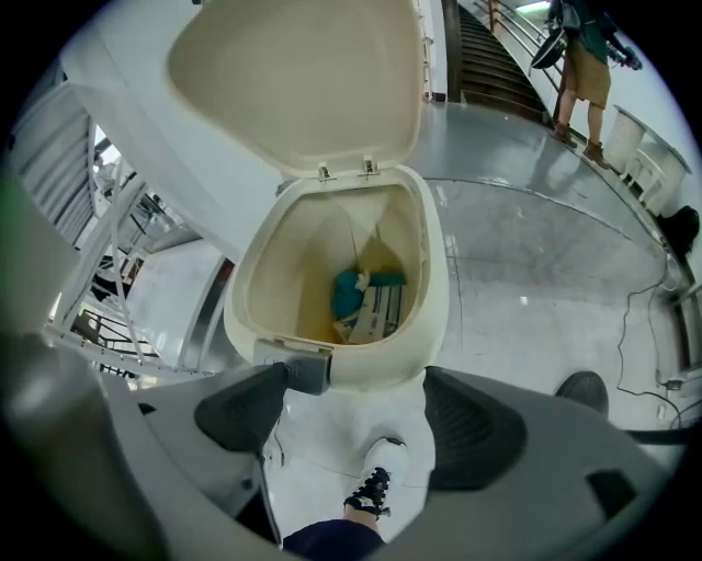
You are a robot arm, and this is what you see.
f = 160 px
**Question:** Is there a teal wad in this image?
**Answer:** yes

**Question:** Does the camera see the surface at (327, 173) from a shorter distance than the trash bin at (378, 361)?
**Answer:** no

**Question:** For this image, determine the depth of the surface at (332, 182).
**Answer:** 9.2 inches

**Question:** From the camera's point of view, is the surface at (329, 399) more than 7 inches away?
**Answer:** yes

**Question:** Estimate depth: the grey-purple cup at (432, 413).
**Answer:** can't see any grey-purple cup

